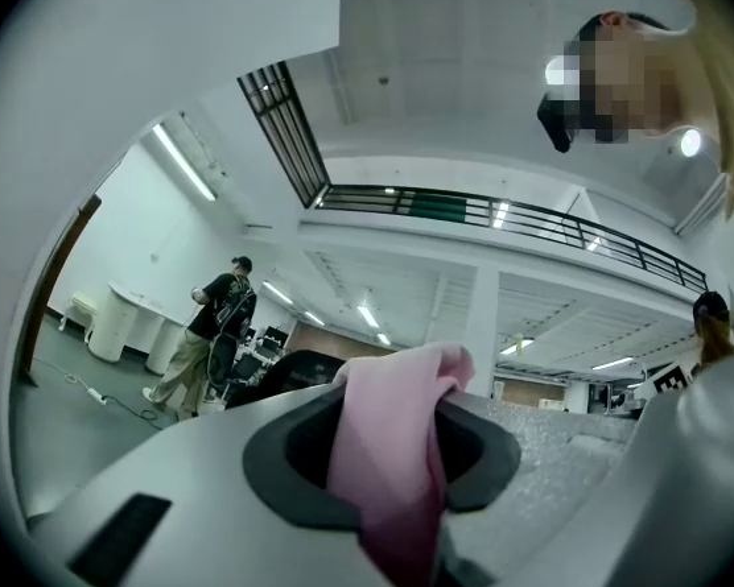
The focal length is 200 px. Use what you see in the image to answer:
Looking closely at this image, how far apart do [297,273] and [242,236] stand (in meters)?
1.544

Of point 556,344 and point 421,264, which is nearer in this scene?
point 421,264

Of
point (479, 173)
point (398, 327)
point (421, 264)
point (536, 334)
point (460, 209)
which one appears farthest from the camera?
point (398, 327)

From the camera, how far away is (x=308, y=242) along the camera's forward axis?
2.578 metres

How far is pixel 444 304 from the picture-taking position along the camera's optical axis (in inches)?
132.81

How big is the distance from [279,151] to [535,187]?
5507 mm

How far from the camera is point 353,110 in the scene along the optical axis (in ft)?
11.578

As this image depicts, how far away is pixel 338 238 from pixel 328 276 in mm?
1475

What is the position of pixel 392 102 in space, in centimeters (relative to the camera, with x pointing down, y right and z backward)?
(-389.7, 46.1, -305.1)

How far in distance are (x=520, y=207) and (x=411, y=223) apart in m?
1.734

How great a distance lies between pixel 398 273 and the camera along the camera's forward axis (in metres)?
2.982

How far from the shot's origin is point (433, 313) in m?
3.452

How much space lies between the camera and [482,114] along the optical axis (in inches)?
98.05

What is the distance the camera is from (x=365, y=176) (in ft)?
18.147

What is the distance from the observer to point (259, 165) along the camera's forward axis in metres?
1.832

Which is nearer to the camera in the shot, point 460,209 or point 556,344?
point 460,209

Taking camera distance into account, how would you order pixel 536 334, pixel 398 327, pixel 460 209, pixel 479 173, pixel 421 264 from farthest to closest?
pixel 398 327 > pixel 479 173 > pixel 536 334 > pixel 460 209 > pixel 421 264

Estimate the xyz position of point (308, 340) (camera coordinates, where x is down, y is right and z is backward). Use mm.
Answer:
(1828, -2252, -7500)

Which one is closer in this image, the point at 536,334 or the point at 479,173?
the point at 536,334

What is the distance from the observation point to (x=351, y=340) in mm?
7140

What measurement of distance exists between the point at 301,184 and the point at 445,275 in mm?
2378

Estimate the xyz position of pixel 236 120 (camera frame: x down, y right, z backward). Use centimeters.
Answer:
(-167.9, -132.7, -139.9)

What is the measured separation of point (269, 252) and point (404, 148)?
3434 mm
